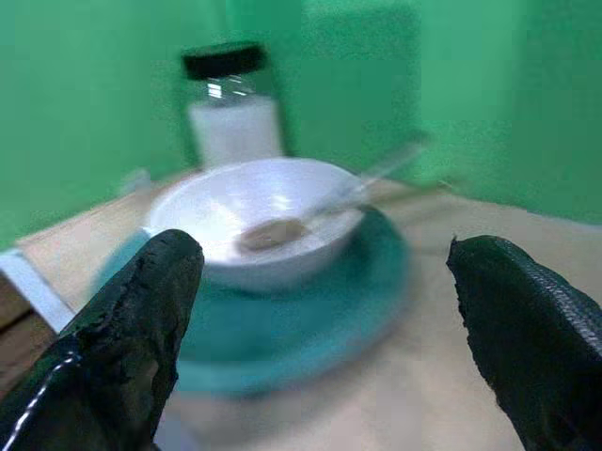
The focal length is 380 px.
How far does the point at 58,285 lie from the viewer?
0.34m

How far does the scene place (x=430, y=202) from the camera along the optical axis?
1.186 ft

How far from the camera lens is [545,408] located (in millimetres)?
68

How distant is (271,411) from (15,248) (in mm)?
378

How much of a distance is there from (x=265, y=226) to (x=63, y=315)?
0.18 m

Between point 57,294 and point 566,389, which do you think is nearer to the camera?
point 566,389

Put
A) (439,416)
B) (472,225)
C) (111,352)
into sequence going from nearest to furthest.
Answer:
(111,352) → (439,416) → (472,225)

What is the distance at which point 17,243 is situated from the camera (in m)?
0.43

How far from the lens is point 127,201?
479 mm

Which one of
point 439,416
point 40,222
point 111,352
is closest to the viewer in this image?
point 111,352

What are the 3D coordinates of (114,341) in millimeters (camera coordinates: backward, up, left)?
(-61, -19, 30)

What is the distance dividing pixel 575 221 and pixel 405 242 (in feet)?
0.48

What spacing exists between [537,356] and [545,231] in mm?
289

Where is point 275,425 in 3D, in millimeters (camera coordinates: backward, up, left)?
(-200, -107, 14)

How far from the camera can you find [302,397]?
0.21m

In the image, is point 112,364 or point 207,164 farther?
point 207,164

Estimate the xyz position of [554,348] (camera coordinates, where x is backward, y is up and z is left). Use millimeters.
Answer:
(-65, -22, -43)

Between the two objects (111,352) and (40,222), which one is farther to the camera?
(40,222)

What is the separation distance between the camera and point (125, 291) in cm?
6.7

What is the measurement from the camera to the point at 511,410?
7.8 cm

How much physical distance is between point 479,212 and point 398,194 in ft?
0.24

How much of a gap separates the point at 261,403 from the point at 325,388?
0.04m

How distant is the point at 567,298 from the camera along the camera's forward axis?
66 millimetres
